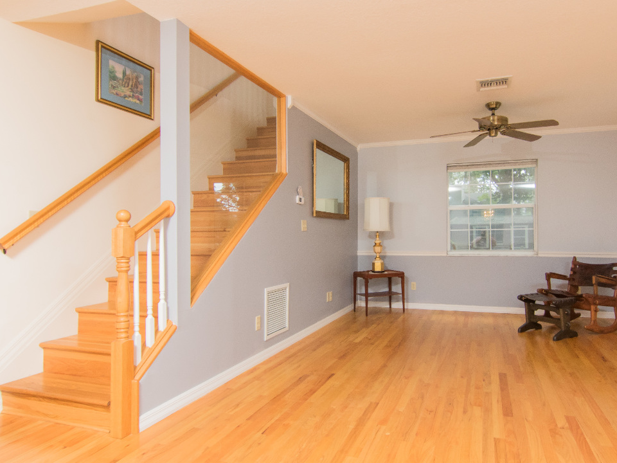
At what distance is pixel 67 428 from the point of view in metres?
2.30

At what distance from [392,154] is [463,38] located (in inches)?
120

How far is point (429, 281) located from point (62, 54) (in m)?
4.48

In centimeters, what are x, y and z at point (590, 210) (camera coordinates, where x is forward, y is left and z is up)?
(475, -335, 25)

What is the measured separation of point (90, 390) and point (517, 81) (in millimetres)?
3682

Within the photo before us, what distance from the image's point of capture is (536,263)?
495 centimetres

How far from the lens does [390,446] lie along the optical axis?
1979 mm

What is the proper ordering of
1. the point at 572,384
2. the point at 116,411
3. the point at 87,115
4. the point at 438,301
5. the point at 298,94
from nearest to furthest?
the point at 116,411
the point at 572,384
the point at 87,115
the point at 298,94
the point at 438,301

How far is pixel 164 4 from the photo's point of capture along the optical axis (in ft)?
7.89

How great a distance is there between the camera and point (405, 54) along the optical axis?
2921mm

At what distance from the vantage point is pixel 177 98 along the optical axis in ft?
8.38

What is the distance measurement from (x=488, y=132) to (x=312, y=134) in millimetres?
1762

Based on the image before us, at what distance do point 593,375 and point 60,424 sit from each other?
10.9 feet

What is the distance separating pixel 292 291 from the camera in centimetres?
402

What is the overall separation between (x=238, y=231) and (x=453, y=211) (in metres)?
3.30

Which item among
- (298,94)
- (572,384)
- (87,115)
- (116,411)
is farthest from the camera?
(298,94)

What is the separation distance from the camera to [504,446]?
1.92 metres

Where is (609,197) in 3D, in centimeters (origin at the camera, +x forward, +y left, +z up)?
(466, -353, 40)

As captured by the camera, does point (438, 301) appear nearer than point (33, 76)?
No

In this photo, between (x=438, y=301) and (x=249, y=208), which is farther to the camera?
(x=438, y=301)

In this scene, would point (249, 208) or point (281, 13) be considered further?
point (249, 208)

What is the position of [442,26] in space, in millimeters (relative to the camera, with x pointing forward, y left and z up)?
(2514, -817, 1245)

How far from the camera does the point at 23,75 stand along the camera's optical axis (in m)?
2.75
